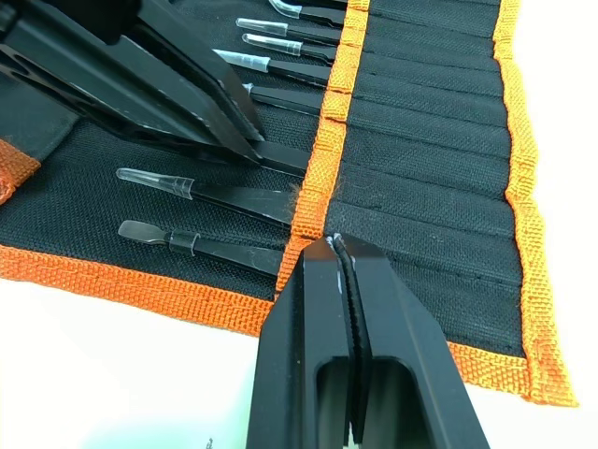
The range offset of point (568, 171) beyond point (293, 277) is 0.048 metres.
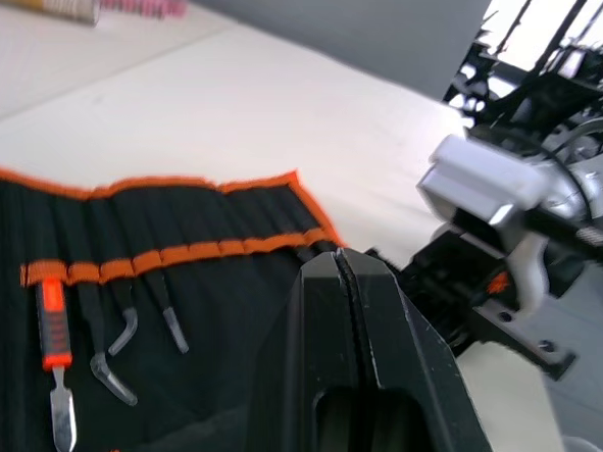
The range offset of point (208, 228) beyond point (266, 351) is 0.168 metres.
